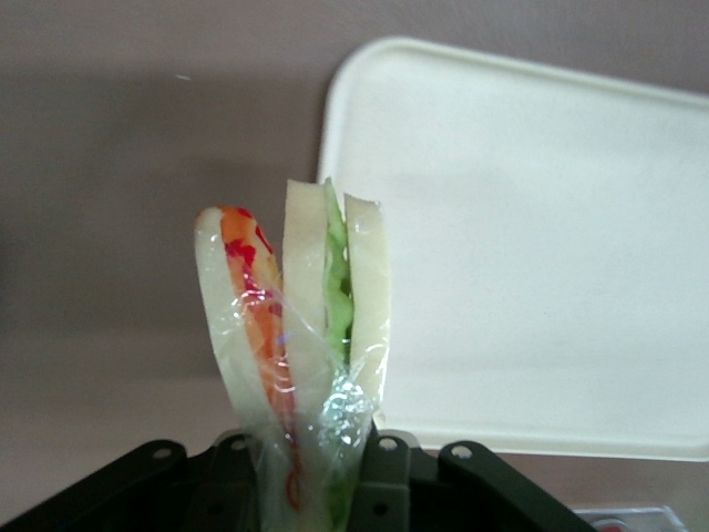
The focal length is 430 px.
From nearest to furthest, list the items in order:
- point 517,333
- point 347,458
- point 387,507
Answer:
point 387,507
point 347,458
point 517,333

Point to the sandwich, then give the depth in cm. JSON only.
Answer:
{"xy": [305, 334], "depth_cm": 12.1}

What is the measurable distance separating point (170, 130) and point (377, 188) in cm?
11.2

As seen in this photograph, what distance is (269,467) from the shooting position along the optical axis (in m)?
0.112

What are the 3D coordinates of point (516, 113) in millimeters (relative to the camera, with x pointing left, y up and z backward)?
(-85, 84, -227)

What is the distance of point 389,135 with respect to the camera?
0.225 m

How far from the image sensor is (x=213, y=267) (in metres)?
0.123

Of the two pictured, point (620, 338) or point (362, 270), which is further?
point (620, 338)

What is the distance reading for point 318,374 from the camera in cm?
11.8

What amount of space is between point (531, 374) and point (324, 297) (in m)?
0.241

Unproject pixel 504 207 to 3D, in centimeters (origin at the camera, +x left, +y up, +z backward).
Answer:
(-8.6, 3.7, -25.1)

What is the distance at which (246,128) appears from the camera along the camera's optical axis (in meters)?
0.221

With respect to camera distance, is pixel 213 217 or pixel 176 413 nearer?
pixel 213 217

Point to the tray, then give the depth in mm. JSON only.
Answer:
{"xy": [532, 255], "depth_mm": 267}

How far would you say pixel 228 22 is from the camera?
199mm

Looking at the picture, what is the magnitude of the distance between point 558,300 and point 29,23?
0.324 metres

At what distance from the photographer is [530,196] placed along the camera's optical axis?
0.818ft

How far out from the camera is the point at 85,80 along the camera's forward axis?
0.673ft

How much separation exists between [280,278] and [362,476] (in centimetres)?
5.9
